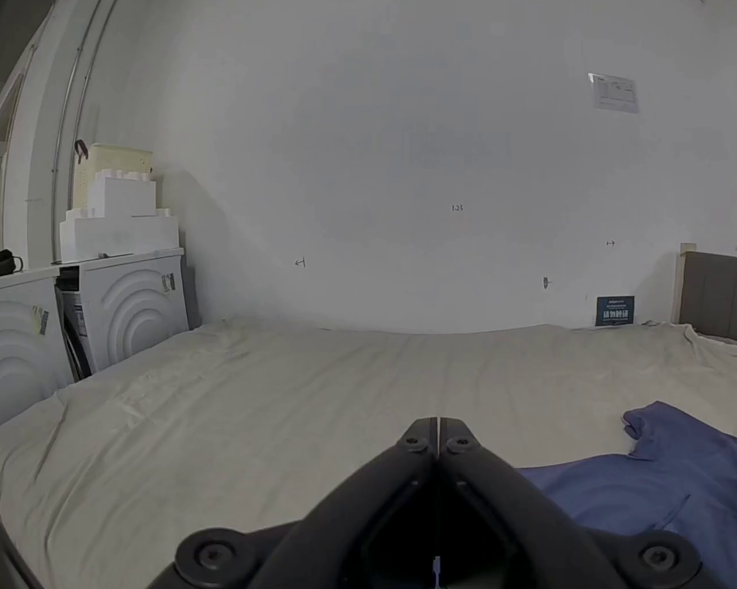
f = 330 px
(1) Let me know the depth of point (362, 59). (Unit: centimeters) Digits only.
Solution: 111.6
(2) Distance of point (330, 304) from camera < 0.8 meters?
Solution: no
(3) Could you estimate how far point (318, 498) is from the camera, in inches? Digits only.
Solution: 16.2
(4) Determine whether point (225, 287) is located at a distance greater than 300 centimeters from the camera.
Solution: no
